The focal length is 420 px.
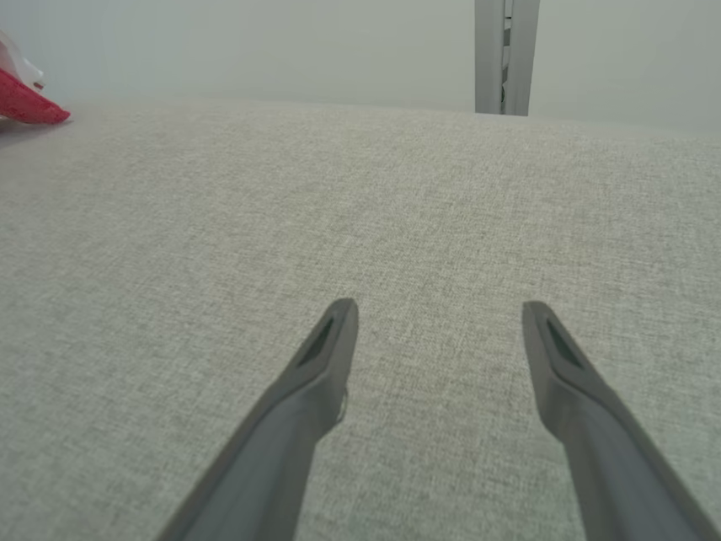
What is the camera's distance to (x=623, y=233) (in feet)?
0.527

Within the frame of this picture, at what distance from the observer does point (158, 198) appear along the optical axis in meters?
0.243

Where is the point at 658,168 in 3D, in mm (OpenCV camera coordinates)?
(155, -54, 197)

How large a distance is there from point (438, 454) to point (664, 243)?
0.126m

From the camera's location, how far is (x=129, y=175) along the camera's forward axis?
0.892ft

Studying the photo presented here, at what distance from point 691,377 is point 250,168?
0.769 ft

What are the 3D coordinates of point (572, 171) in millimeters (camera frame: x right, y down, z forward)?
(110, -52, 205)

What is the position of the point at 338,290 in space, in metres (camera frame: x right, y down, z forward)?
(-0.008, 0.008, 0.164)

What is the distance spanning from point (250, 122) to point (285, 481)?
0.302 metres

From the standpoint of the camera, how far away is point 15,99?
368mm

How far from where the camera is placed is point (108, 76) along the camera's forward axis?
0.825 meters

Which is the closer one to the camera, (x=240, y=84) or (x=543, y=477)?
(x=543, y=477)

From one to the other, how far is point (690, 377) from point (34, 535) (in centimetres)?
19.2

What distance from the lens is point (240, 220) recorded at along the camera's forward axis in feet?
0.696

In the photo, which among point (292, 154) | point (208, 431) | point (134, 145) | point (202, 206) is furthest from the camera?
point (134, 145)

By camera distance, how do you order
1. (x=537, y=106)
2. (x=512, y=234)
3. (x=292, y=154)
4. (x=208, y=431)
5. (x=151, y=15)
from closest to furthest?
(x=208, y=431) < (x=512, y=234) < (x=292, y=154) < (x=537, y=106) < (x=151, y=15)

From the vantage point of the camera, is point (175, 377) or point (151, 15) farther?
point (151, 15)

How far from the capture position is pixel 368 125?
0.286 meters

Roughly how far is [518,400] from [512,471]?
0.067 ft

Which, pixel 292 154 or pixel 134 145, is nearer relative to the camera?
pixel 292 154

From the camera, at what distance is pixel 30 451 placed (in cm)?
14.0

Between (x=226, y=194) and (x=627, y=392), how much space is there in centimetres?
20.8

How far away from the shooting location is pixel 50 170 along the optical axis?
11.83 inches
